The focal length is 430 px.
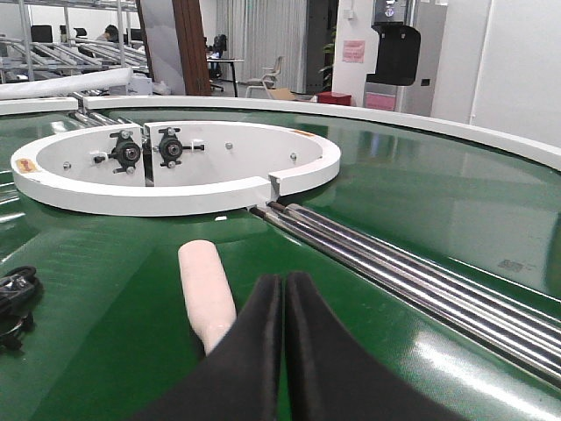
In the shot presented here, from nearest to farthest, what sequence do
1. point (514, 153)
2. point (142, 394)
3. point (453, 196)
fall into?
1. point (142, 394)
2. point (453, 196)
3. point (514, 153)

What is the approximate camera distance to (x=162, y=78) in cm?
229.3

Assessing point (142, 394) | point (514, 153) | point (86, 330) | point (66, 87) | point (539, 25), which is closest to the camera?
point (142, 394)

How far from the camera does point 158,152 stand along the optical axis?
1.13 metres

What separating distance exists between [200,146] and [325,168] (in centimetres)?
48.5

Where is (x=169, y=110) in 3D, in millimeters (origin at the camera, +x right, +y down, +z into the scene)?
(-428, -332, 1667)

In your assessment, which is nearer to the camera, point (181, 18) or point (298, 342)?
point (298, 342)

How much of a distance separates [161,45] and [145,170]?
1.27m

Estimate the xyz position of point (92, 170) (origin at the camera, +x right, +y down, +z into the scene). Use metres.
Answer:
(-0.432, -0.059, 0.996)

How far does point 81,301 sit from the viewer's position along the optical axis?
1.435ft

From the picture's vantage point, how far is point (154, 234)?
1.922 feet

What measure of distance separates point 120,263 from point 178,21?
1.72m

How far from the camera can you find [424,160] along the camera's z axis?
103.9 cm

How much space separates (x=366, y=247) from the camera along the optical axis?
57.9 centimetres

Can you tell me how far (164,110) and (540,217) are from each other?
129.9 centimetres

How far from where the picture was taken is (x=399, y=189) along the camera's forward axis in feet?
2.70

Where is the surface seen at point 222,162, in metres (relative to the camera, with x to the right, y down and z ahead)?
(-0.162, -0.093, 1.194)

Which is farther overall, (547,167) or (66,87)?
(66,87)

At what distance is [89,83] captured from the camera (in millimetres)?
1895

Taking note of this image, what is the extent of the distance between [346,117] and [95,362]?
4.494 feet

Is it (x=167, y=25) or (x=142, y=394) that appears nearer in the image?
(x=142, y=394)

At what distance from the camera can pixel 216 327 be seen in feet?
1.01

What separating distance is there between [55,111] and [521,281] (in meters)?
1.43
